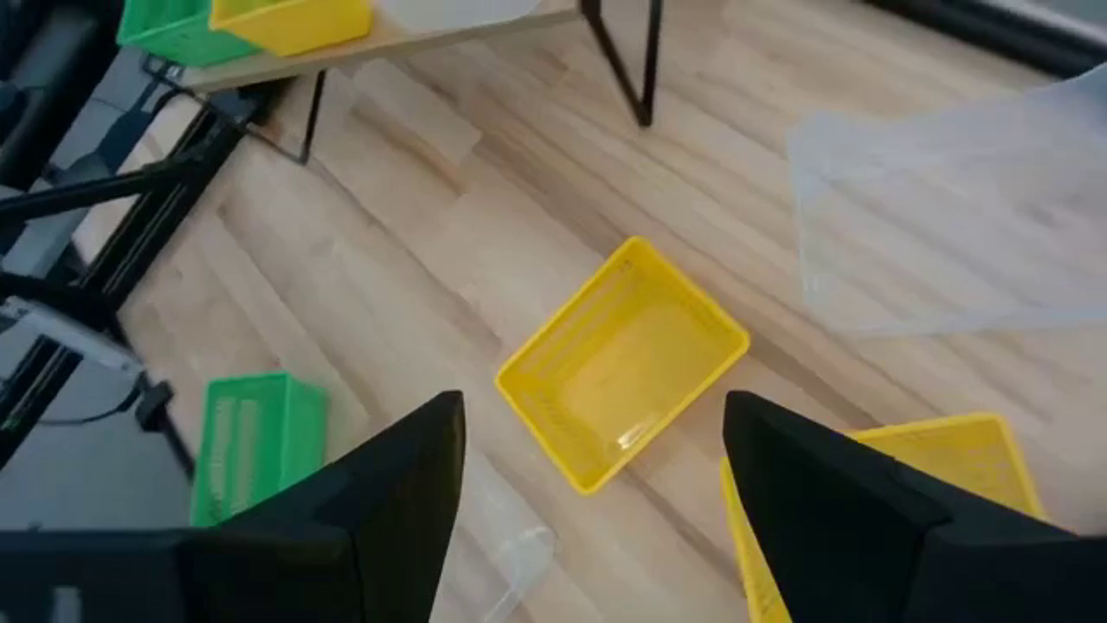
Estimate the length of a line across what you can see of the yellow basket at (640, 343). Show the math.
Real size: about 11.7 cm
Opposite edges: (560, 310), (670, 420)
Size in the image = sqrt((670 - 560)^2 + (420 - 310)^2) = 156 px
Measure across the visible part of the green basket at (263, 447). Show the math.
Real size: about 12.2 cm
Opposite edges: (201, 445), (322, 456)
Size in the image = sqrt((322 - 201)^2 + (456 - 445)^2) = 121 px
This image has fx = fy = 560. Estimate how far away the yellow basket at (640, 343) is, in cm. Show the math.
Distance from the camera = focal length * real size / size in the image = 560 * 11.7 / 156 = 42.0 cm
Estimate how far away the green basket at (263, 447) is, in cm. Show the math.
Distance from the camera = focal length * real size / size in the image = 560 * 12.2 / 121 = 56.5 cm
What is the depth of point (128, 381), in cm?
70.7
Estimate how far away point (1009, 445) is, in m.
0.291
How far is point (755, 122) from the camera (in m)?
0.441
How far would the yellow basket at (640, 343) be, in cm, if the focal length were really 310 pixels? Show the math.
Distance from the camera = focal length * real size / size in the image = 310 * 11.7 / 156 = 23.2 cm
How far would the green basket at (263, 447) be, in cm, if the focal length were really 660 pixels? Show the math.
Distance from the camera = focal length * real size / size in the image = 660 * 12.2 / 121 = 66.5 cm
